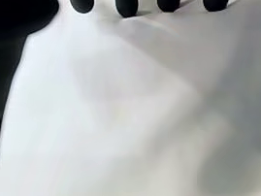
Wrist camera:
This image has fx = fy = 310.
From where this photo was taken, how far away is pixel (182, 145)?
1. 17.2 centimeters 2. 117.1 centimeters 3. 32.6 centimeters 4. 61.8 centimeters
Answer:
1.
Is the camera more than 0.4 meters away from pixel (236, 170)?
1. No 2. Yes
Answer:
1.
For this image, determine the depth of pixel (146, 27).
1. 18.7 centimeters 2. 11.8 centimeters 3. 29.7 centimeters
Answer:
1.
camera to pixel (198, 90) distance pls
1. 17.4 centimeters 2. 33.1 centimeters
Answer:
1.
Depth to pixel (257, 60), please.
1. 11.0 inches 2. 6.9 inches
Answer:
2.
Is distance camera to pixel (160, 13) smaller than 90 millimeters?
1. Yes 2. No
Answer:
2.
